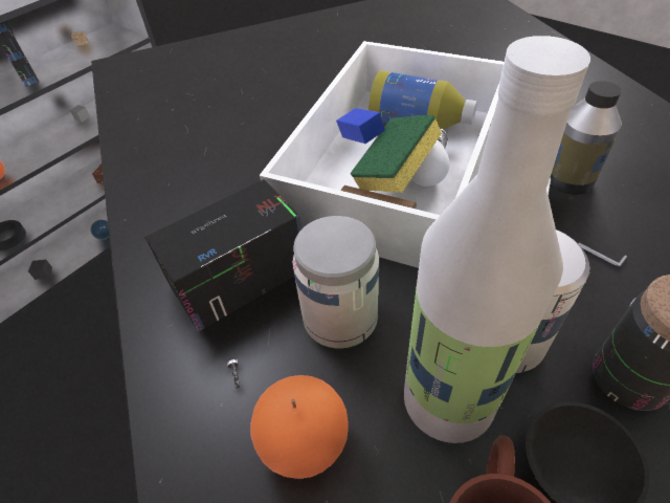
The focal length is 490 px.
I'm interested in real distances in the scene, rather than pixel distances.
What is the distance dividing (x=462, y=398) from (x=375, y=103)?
0.420 m

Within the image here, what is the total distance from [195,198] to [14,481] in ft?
3.438

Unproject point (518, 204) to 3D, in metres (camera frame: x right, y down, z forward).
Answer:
(0.083, -0.021, 0.220)

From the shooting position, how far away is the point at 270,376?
43.2cm

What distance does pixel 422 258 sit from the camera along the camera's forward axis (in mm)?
271

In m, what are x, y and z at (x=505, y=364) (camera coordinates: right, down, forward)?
(0.102, 0.067, 0.292)

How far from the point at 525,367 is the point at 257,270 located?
0.828 ft

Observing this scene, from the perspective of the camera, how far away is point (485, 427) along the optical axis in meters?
0.377

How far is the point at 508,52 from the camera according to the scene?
7.32 inches

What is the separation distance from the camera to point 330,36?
2.791ft

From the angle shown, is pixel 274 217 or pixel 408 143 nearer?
pixel 274 217

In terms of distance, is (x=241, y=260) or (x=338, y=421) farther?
(x=241, y=260)

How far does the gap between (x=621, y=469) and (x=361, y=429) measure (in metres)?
0.193

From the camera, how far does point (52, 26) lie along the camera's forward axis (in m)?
1.378

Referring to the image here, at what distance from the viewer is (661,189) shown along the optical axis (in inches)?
22.04

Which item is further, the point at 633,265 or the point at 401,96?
the point at 401,96

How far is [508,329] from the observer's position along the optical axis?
0.259 meters
